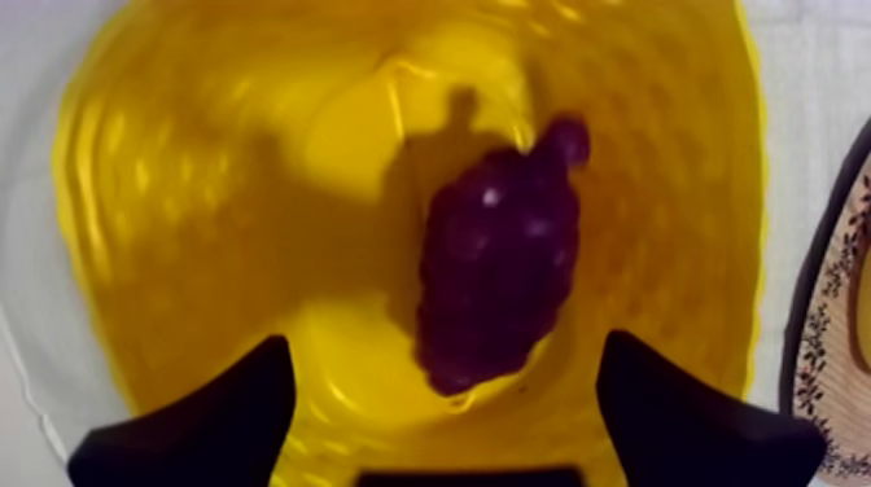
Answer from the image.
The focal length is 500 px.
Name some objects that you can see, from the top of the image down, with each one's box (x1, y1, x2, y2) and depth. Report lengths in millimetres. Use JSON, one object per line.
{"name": "yellow plastic basket", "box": [53, 0, 763, 486], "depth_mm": 194}
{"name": "floral patterned plate", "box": [780, 122, 871, 487], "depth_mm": 239}

